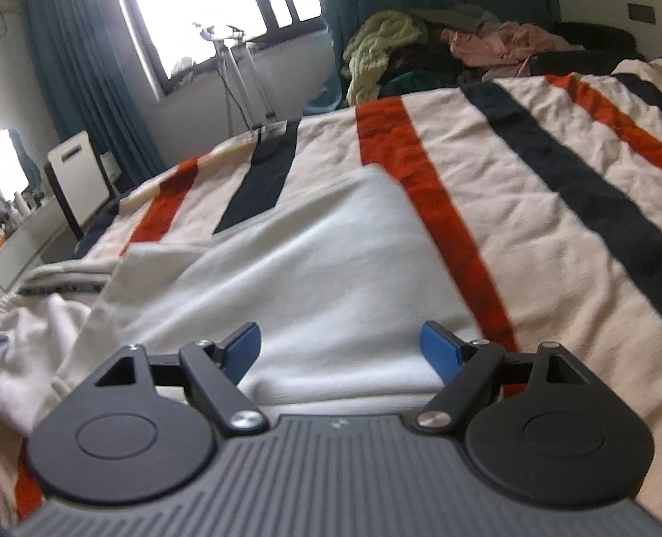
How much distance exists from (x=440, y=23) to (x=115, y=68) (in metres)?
1.78

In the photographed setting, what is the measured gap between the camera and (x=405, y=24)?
1057 millimetres

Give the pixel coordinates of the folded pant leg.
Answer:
[318,268]

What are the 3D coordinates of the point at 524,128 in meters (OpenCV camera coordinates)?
(0.266, -0.192, 0.357)

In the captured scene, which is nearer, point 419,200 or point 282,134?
point 419,200

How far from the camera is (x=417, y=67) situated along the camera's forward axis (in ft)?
3.42

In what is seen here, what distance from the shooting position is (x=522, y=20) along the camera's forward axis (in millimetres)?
1174

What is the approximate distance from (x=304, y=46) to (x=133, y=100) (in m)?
1.07

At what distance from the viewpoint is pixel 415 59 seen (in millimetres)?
1029

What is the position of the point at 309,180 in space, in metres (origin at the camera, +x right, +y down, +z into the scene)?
(-0.028, -0.112, 0.400)

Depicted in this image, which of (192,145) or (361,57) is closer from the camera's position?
(361,57)

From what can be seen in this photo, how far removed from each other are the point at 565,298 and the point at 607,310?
0.108 ft

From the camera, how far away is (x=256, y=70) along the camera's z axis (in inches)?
56.27

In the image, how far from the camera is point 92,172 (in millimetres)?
1310

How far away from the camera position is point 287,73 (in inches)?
57.88

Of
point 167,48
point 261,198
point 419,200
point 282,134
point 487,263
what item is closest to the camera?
point 487,263

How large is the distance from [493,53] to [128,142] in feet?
6.46

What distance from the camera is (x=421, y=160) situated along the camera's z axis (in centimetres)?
35.4
